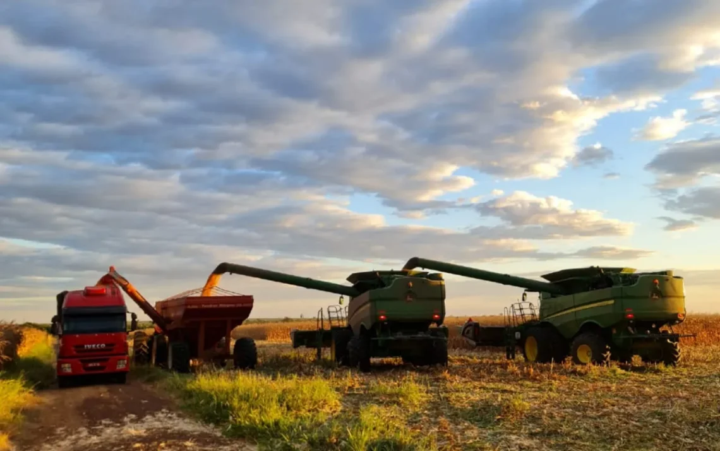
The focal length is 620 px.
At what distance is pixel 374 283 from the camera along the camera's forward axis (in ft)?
69.8

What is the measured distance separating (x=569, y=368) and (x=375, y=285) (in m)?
6.93

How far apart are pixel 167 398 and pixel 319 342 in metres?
8.64

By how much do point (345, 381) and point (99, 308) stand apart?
798cm

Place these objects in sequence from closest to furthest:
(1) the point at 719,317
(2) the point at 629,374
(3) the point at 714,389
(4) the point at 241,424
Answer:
(4) the point at 241,424 → (3) the point at 714,389 → (2) the point at 629,374 → (1) the point at 719,317

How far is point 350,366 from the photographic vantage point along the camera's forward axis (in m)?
19.8

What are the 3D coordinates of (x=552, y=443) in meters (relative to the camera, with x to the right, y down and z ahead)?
(2.62, 2.97, 8.47)

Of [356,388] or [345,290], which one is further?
[345,290]

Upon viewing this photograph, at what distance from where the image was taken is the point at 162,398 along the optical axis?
1436 cm

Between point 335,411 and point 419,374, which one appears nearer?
point 335,411

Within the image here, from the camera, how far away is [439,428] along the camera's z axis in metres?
9.44

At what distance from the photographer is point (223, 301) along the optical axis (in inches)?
775

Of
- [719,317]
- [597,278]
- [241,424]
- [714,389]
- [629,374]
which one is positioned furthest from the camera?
[719,317]

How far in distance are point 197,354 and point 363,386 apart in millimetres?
8152

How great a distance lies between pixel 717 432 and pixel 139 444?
27.8 feet

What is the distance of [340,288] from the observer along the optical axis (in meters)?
22.3

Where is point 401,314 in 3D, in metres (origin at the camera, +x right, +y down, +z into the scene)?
(1.26, 2.71, 18.97)

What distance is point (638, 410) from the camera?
10.6 m

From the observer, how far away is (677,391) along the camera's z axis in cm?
1295

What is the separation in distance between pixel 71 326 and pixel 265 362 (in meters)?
6.85

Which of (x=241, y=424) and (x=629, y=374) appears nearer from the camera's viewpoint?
(x=241, y=424)

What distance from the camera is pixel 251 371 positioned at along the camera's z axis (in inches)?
729

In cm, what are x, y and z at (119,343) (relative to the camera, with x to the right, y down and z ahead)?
(-687, 338, 1773)
